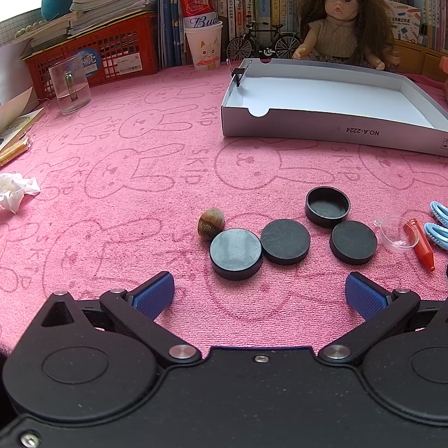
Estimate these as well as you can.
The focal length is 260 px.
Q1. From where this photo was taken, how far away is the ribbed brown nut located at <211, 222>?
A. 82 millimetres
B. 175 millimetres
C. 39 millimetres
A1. B.

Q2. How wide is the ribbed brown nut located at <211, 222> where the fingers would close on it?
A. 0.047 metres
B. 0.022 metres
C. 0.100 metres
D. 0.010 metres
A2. B.

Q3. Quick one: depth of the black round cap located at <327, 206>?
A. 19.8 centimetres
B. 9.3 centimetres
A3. A.

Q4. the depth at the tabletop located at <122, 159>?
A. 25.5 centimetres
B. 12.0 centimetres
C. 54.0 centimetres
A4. A.

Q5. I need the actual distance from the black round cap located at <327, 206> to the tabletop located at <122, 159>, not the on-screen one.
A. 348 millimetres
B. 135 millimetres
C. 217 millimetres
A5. C.

